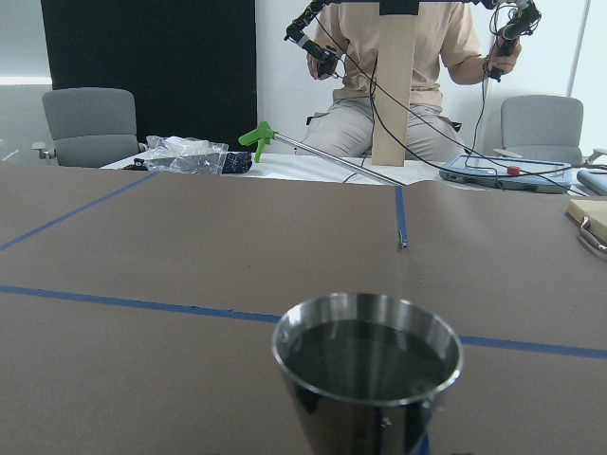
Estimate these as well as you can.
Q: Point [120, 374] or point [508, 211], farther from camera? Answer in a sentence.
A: It's point [508, 211].
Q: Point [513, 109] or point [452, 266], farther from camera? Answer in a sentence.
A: It's point [513, 109].
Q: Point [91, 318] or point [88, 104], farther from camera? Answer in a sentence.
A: It's point [88, 104].
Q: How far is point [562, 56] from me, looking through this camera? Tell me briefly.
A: Roughly 88.9 inches.
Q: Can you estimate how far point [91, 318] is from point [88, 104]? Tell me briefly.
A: Approximately 90.5 inches.
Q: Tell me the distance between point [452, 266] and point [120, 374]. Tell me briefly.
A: Approximately 11.8 inches.
